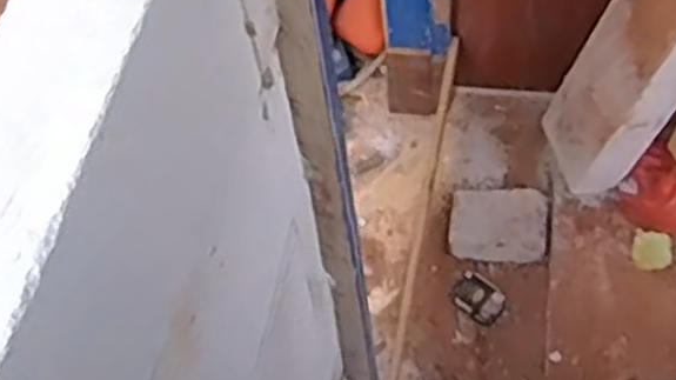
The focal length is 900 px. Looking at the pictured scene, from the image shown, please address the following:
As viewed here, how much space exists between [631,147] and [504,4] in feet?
1.34

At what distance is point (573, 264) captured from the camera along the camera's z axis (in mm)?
1813

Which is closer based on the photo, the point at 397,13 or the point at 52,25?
the point at 52,25

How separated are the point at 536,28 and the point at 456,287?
0.60 metres

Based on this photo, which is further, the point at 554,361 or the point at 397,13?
the point at 397,13

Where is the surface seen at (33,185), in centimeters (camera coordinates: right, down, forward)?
(-13.3, -0.2, 39.4)

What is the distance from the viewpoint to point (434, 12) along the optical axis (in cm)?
191.0

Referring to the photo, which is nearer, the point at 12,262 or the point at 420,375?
the point at 12,262

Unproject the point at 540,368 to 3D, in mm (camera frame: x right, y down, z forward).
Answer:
(392, 346, 1746)

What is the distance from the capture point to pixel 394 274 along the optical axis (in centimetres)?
198.6

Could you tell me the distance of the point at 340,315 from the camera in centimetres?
120.8

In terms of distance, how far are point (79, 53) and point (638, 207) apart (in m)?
1.55

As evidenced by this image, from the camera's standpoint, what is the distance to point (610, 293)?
176.9cm

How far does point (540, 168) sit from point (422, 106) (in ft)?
1.04

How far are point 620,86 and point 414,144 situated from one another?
0.56 meters

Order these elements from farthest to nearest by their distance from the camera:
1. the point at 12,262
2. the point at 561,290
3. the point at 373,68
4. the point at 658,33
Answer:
the point at 373,68 → the point at 561,290 → the point at 658,33 → the point at 12,262

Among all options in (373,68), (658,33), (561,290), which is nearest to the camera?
(658,33)

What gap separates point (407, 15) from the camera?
1.91 meters

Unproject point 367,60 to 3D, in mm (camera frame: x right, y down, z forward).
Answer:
(75, -330, 2281)

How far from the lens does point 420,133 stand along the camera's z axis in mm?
2136

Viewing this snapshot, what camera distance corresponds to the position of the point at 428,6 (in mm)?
1895

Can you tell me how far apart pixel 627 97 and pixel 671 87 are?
11.3 cm

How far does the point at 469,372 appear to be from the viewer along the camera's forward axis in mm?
1812
